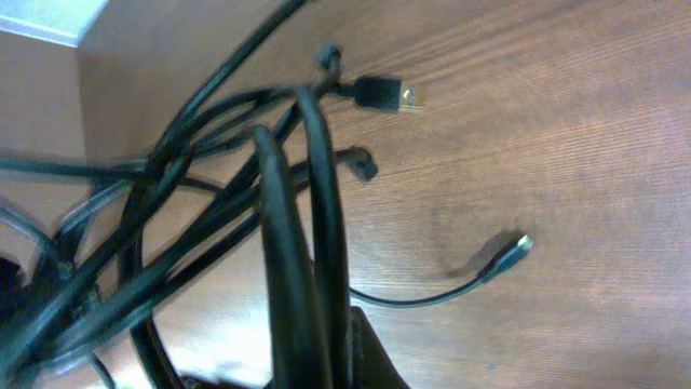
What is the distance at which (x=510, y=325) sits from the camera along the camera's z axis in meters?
0.262

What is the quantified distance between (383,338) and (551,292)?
15.4cm

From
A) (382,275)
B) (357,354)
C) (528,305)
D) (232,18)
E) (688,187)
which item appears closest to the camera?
(357,354)

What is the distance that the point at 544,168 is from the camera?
244mm

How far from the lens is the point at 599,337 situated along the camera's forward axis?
22.8 centimetres

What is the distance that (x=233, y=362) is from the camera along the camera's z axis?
1.603ft

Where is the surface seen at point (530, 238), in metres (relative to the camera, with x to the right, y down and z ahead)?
(0.136, 0.032, 0.251)

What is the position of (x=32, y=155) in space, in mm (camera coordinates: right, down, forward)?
(-682, -85, 764)

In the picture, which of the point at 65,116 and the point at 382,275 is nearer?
the point at 382,275

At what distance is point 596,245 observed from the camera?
227 mm

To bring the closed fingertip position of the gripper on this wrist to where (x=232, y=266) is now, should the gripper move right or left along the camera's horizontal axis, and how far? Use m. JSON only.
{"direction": "left", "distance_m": 0.151}

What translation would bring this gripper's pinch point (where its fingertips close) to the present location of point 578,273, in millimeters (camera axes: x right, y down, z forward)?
(159, 19, 139)

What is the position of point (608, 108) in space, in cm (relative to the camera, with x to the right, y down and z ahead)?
(16.9, -5.4, 22.1)

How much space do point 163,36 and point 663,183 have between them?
26.40 inches

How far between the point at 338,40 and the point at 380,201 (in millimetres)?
169

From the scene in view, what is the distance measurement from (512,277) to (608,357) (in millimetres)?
72

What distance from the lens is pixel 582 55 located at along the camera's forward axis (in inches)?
8.99

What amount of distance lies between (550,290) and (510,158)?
9.8cm

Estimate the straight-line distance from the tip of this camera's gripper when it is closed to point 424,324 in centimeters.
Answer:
23.7

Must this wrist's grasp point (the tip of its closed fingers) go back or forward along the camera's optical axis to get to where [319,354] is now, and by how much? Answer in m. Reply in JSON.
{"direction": "back", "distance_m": 0.037}

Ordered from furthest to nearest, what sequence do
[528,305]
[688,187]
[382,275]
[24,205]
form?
[24,205] → [382,275] → [528,305] → [688,187]

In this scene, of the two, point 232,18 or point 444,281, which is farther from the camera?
point 232,18

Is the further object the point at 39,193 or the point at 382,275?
the point at 39,193

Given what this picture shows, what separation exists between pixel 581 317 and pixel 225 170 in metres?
0.424

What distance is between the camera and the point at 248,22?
0.443 meters

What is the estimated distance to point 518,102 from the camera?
25.3 centimetres

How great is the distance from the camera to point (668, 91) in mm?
203
